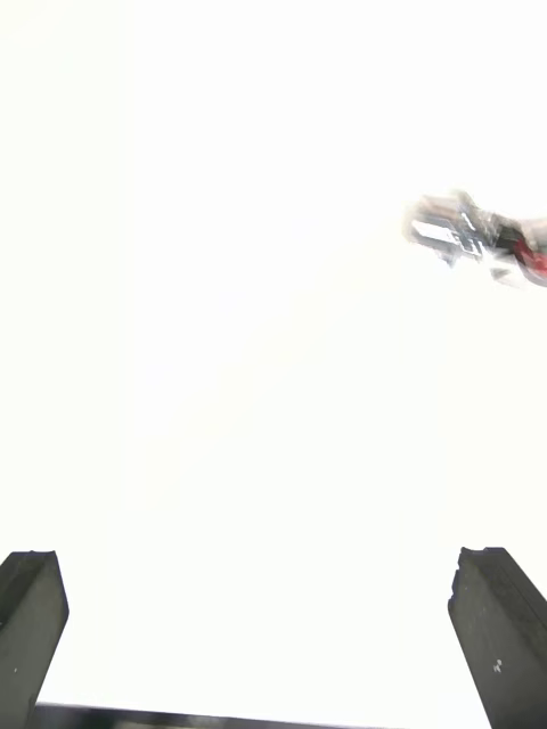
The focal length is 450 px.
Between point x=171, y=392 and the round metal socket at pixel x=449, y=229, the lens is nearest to the round metal socket at pixel x=449, y=229.
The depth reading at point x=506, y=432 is 24.0 centimetres.
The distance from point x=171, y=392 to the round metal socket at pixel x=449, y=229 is 17.8 centimetres.
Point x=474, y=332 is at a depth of 22.4 centimetres.
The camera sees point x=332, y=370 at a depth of 24.8 centimetres.
